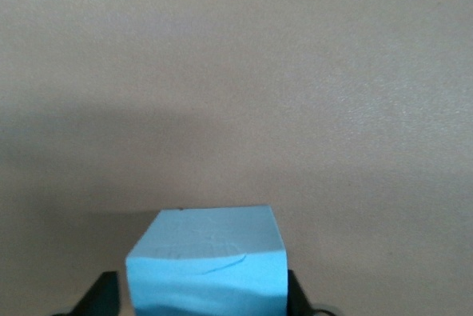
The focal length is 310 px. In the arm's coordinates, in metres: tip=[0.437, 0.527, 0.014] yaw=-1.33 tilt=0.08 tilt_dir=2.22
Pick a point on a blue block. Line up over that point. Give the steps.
Blue block: pixel (207, 267)
Where the gripper would land: (198, 281)
Offset right in the image: about 0.009 m
Offset up in the image: about 0.029 m
Image right, in the arm's axes = (cos(yaw), sin(yaw)) = (cos(-1.33), sin(-1.33)) = (0.238, -0.971)
Image up, in the arm's axes = (-sin(yaw), cos(yaw)) = (0.971, 0.238)
Move = offset right * image right + offset up * image up = 0.009 * (0.238, -0.971) + 0.029 * (0.971, 0.238) = (0.030, -0.002) m
Goal = tip + move = (0.437, 0.527) + (0.030, -0.002) = (0.467, 0.525) m
Distance to move = sqrt(0.030^2 + (-0.002)^2) = 0.030 m
Lined up to begin with (within 0.02 m)? 0.030 >= 0.02, so no
